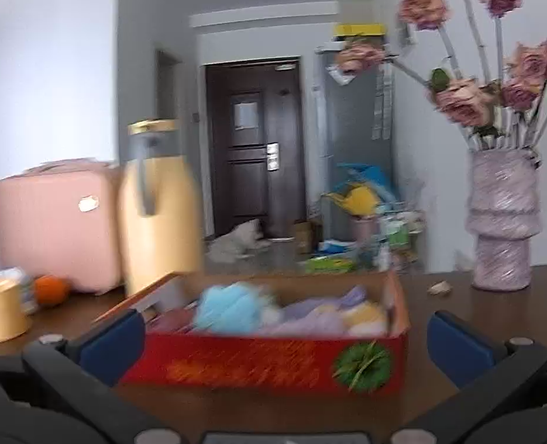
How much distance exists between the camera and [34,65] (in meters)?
2.886

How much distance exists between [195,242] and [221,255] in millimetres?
3586

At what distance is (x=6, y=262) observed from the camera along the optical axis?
77.6cm

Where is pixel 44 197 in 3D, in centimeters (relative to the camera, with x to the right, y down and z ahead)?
(-43.7, -4.3, 74.9)

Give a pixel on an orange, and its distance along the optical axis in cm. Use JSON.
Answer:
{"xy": [50, 290], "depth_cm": 70.7}

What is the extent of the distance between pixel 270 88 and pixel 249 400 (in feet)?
15.773

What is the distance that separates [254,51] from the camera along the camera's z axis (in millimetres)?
4818

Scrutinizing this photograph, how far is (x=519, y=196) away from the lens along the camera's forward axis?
2.050ft

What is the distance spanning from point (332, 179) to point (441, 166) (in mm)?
1462

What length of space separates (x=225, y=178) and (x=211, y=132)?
569 mm

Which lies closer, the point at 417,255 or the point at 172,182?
the point at 172,182

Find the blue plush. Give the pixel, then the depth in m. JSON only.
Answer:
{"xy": [227, 305], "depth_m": 0.498}

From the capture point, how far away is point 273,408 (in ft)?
1.301

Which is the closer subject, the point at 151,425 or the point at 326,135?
the point at 151,425

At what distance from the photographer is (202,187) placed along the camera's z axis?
4.984 meters

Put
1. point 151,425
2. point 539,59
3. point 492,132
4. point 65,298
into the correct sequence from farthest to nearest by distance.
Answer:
1. point 65,298
2. point 492,132
3. point 539,59
4. point 151,425

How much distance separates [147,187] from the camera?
25.85 inches

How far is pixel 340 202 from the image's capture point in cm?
303.5

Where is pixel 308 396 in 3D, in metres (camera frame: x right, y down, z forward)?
(0.034, 0.176, 0.415)
